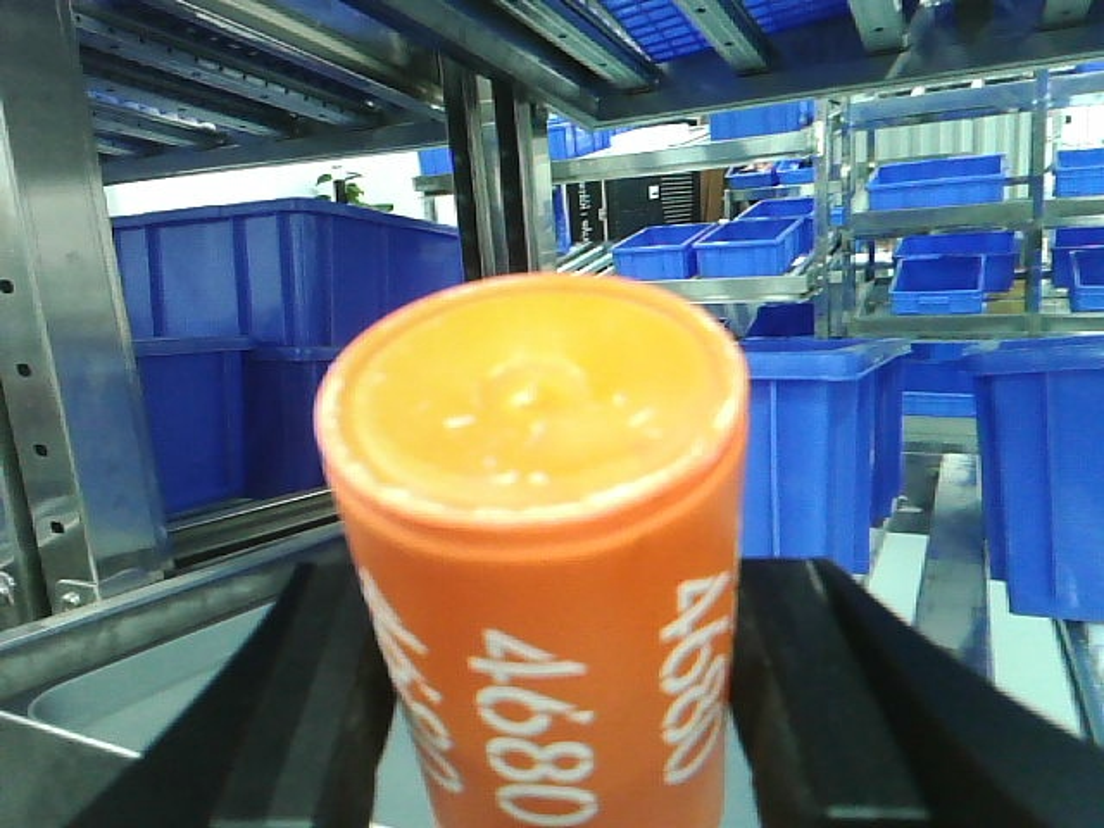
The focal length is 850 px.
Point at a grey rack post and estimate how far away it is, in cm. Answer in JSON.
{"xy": [69, 345], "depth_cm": 49.3}
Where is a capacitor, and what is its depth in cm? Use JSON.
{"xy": [537, 520], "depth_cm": 7.3}
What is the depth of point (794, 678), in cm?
8.9
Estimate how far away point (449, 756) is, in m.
0.093
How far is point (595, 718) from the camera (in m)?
0.085
